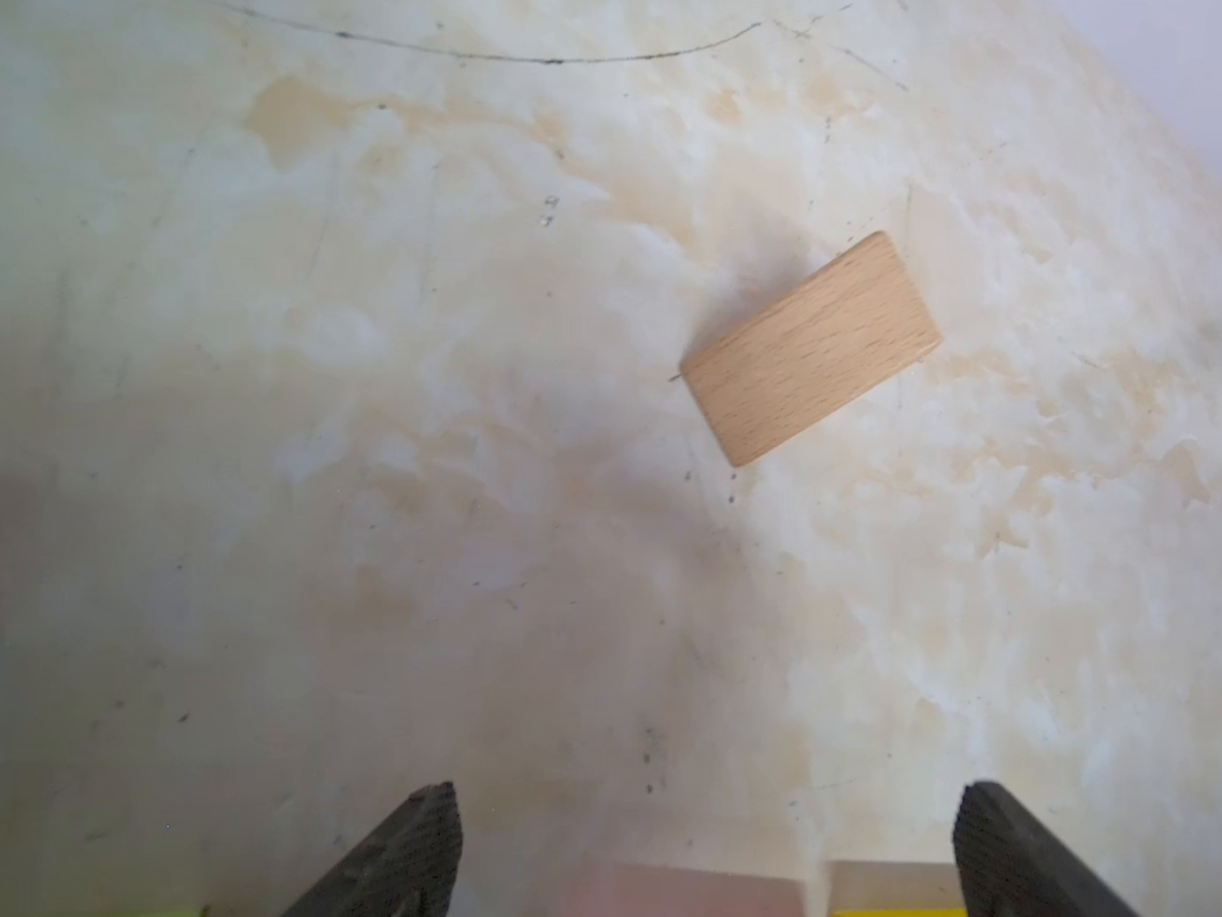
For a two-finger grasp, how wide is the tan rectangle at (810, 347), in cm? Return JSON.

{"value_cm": 2.8}

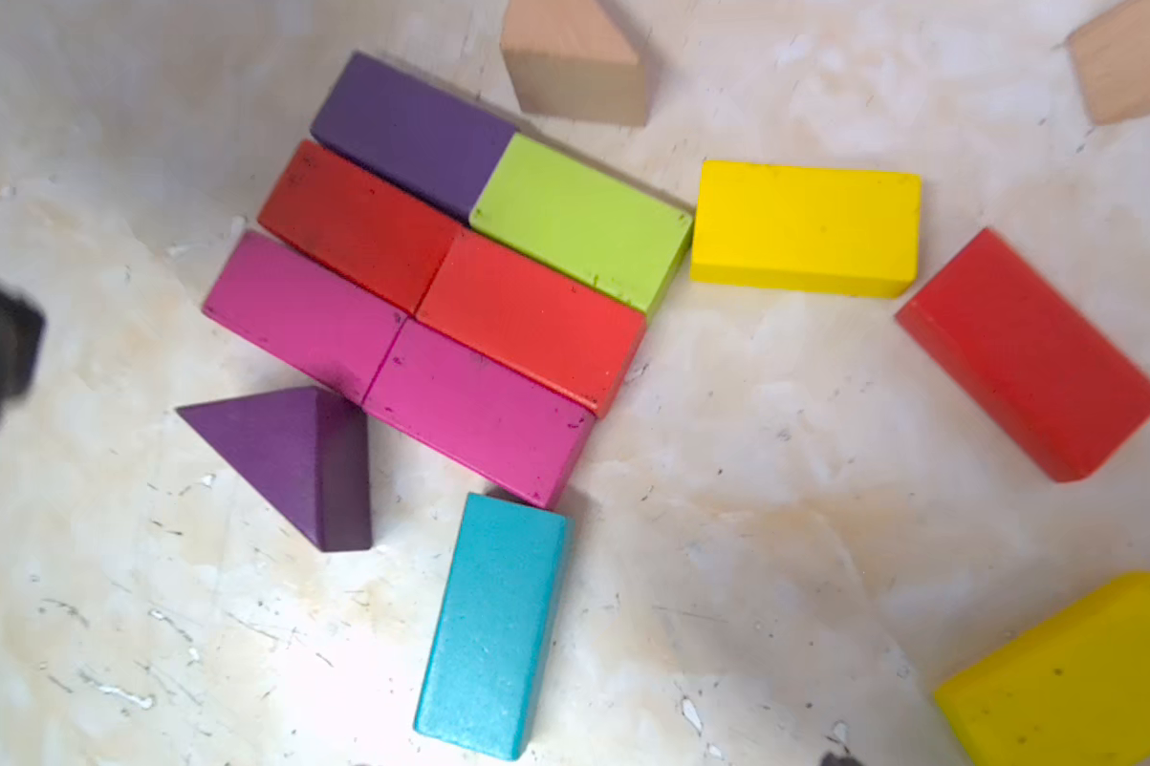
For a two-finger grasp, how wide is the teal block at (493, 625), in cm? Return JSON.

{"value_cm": 3.1}

